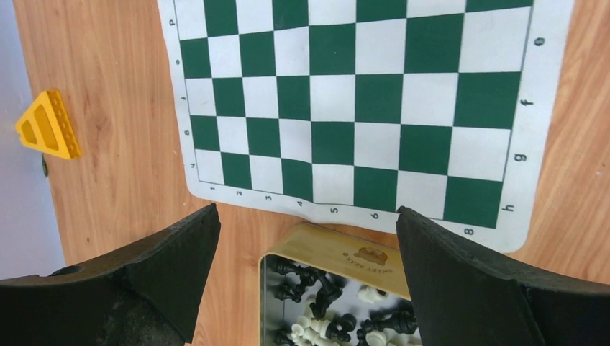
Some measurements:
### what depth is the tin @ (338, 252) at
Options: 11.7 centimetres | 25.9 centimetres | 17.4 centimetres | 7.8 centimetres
25.9 centimetres

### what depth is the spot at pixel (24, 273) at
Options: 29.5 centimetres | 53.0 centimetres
53.0 centimetres

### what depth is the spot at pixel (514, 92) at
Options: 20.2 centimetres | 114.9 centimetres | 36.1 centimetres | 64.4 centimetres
20.2 centimetres

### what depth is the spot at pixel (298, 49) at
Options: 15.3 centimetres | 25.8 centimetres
25.8 centimetres

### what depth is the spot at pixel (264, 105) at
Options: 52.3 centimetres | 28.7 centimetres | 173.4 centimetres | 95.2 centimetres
28.7 centimetres

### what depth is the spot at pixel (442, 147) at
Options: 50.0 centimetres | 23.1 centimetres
23.1 centimetres

